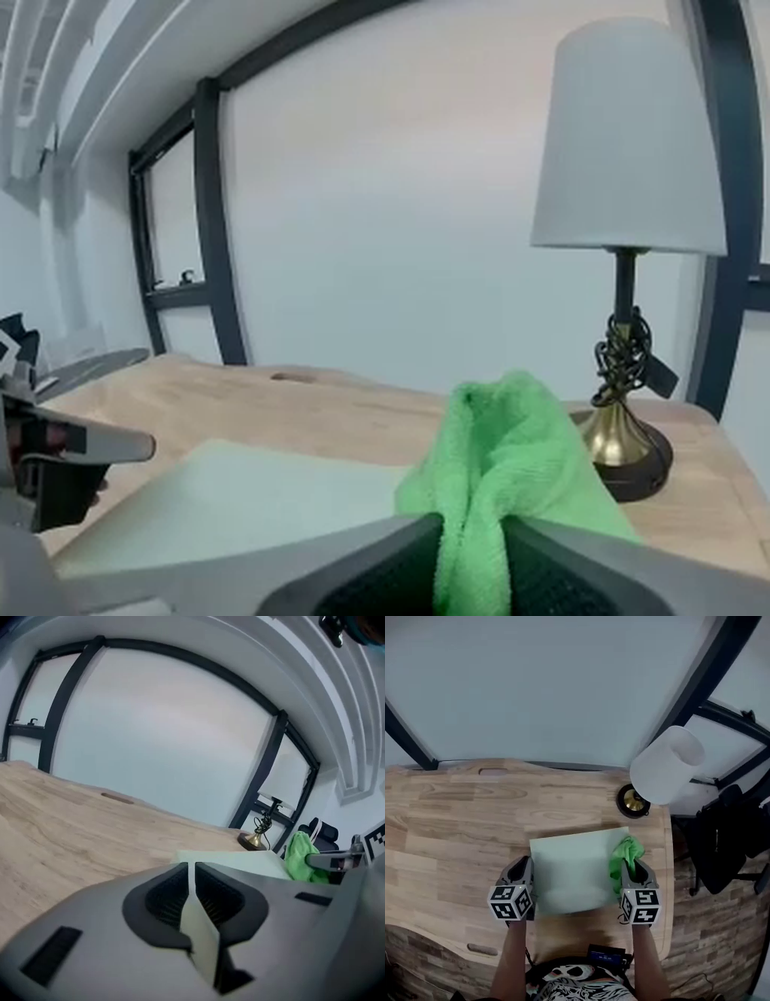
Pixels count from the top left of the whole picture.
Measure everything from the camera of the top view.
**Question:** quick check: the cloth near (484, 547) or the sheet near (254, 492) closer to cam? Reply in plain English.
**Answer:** Pretty sure it's the cloth.

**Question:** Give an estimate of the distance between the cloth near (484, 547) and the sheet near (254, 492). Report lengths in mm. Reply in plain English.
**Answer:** That's roughly 202 millimeters.

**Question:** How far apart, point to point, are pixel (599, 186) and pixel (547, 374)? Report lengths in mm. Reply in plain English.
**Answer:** Somewhere around 664 millimeters.

